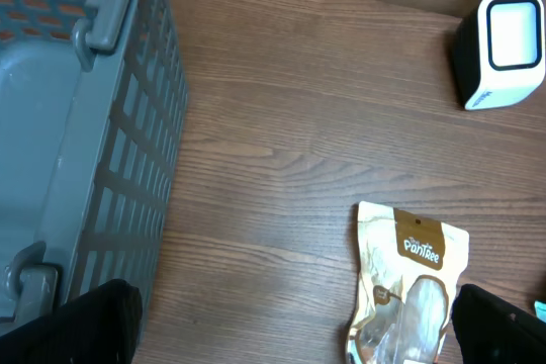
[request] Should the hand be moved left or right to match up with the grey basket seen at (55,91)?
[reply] Left.
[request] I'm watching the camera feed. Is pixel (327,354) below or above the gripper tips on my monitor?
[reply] Below.
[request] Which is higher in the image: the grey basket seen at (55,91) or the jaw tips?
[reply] The grey basket seen at (55,91).
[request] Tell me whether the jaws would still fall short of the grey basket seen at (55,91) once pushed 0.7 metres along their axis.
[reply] No.
